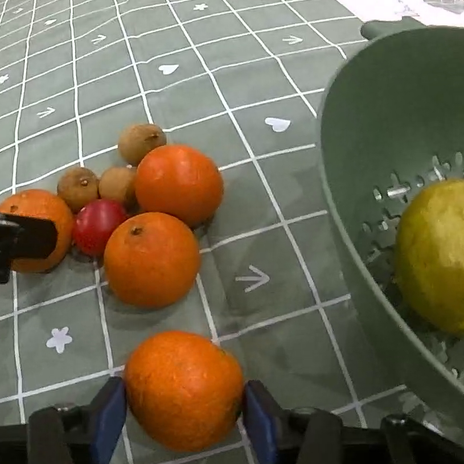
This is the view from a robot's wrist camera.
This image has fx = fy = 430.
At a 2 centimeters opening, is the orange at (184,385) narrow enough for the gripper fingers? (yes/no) no
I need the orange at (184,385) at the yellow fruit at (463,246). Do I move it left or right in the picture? right
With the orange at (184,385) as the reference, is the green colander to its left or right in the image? right
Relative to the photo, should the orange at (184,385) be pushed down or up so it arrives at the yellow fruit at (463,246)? up
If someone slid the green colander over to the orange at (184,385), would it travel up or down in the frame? down
